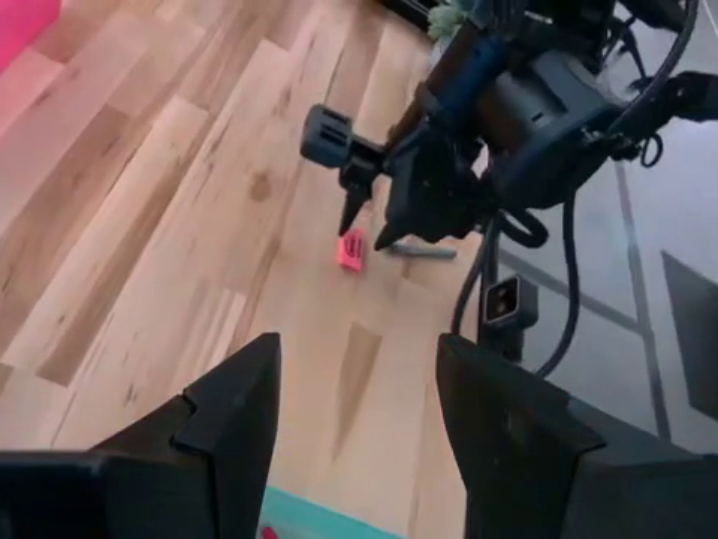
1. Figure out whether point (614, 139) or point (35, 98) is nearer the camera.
point (614, 139)
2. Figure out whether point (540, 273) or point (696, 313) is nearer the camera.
point (540, 273)
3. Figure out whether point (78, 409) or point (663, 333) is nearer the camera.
point (78, 409)
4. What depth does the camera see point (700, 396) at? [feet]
7.3 feet
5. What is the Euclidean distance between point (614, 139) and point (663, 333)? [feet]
7.9 feet
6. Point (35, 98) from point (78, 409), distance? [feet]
0.9 feet
